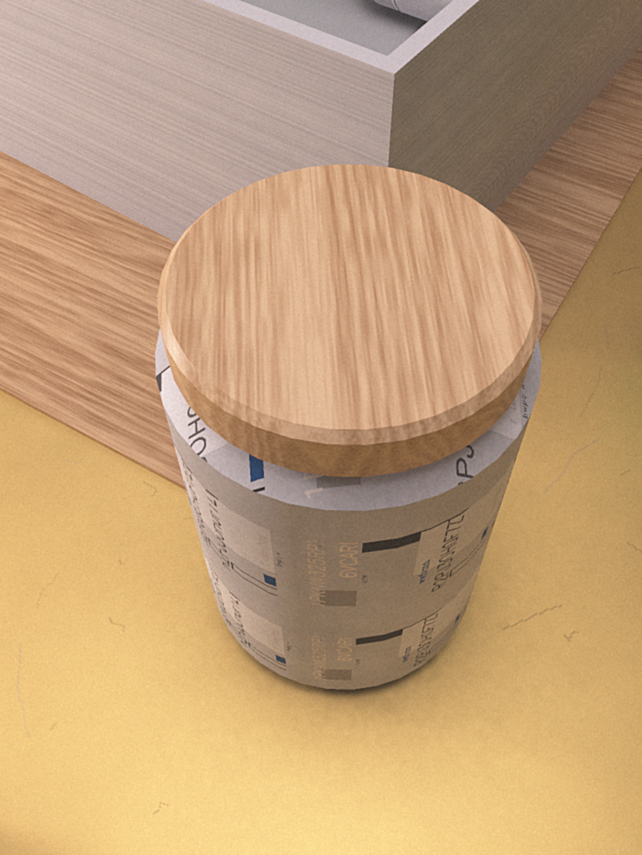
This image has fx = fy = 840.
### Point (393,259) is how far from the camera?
176 mm from the camera.

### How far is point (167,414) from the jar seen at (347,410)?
Estimated: 46 mm.

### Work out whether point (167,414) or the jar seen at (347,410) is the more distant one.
The more distant is point (167,414).

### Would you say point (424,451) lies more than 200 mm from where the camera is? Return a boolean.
false

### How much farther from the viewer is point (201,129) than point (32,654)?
Roughly 42 mm.

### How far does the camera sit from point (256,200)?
That's 187 mm.

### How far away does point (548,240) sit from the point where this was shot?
It's roughly 376 mm from the lens.

